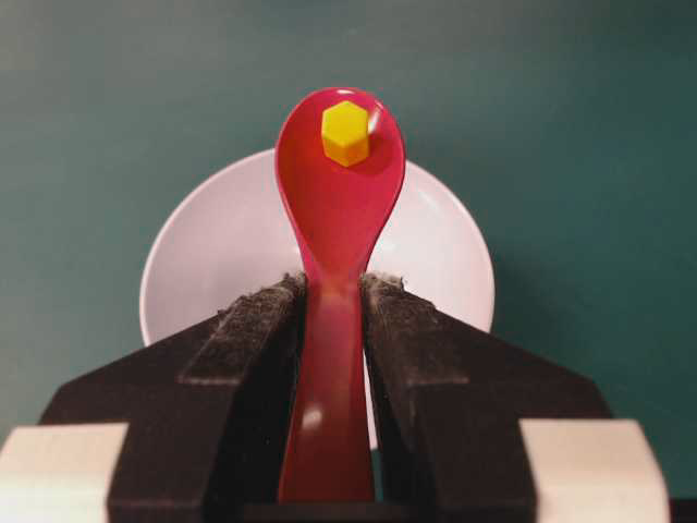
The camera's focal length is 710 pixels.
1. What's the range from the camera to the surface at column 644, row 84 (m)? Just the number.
0.456
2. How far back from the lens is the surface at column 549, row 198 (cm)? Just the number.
41.1
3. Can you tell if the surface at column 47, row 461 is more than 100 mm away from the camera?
no
